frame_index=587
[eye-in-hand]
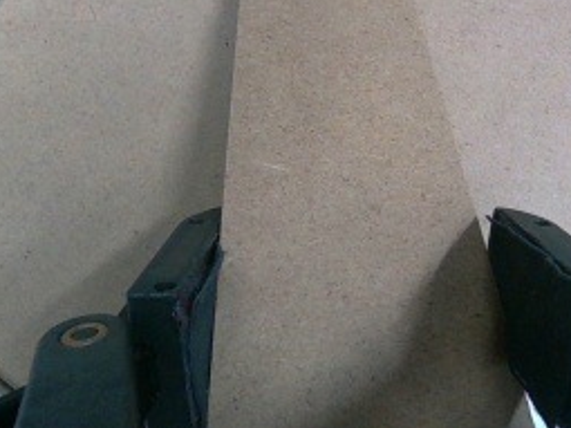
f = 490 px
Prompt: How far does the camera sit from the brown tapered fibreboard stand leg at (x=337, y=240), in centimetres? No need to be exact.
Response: That's 9 centimeters.

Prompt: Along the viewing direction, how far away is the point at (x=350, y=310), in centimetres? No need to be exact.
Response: 9 centimeters or so.

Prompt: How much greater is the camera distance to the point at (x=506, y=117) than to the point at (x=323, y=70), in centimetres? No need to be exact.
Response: by 4 centimeters

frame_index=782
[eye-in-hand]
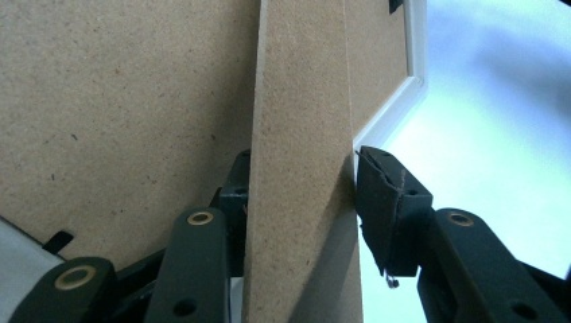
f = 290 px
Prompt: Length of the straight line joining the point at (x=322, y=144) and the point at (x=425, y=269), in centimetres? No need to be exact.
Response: About 4 centimeters, straight-line.

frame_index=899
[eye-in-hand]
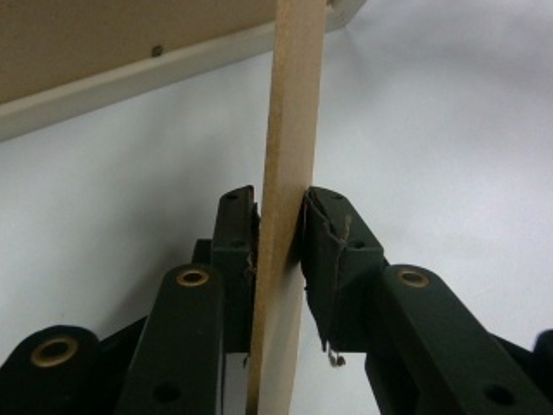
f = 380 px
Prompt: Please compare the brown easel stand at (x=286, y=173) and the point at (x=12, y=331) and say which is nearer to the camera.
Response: Closer: the brown easel stand at (x=286, y=173)

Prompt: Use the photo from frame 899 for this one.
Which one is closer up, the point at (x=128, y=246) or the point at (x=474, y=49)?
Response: It looks like the point at (x=128, y=246) is nearer.

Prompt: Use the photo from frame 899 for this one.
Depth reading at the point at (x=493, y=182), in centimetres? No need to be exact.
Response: The depth is 19 centimeters.

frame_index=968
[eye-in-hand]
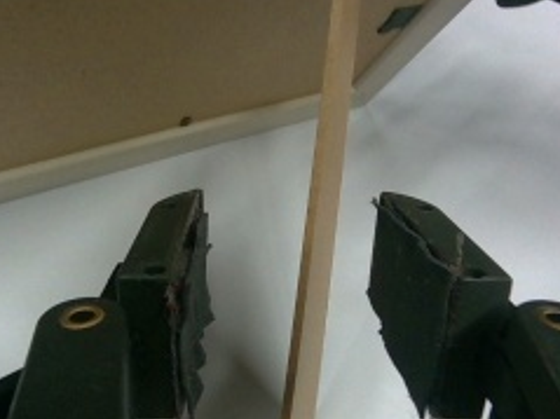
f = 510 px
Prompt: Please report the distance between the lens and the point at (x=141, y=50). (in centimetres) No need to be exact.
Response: The point at (x=141, y=50) sits about 17 centimeters away.

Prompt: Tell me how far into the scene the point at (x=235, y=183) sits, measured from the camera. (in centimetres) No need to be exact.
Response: It's about 25 centimeters away.

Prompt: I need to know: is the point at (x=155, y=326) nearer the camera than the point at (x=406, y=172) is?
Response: Yes

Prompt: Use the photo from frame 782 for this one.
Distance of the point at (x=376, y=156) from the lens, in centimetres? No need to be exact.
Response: Roughly 9 centimeters.

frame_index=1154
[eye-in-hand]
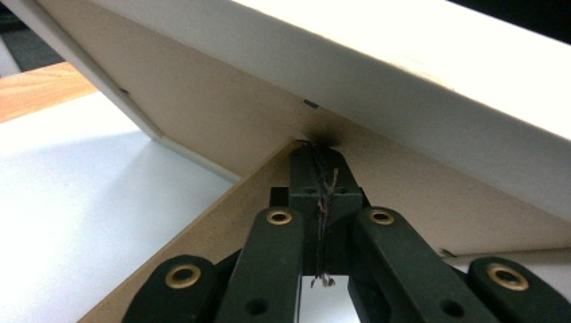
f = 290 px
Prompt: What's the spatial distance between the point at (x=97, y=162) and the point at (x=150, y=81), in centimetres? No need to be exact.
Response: About 12 centimeters apart.

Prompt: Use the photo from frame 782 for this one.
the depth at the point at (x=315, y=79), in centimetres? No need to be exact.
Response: I'd say 9 centimeters.

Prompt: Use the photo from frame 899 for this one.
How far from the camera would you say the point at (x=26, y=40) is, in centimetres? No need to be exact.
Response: Estimated at 13 centimeters.

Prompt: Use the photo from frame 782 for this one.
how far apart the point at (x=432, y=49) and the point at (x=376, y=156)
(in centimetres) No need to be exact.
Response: ~23 centimeters

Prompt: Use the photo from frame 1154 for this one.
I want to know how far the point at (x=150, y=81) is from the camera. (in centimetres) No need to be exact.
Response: I'd say 17 centimeters.

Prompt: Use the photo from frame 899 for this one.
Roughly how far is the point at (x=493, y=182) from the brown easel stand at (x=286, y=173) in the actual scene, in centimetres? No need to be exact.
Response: ~16 centimeters

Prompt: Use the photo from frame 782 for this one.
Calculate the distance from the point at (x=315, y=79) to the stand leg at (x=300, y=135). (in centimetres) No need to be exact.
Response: Around 2 centimeters.

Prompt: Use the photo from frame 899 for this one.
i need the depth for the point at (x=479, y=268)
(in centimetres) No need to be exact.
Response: It's about 17 centimeters away.

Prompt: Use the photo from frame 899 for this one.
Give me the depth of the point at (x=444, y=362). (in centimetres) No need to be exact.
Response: 6 centimeters, roughly.

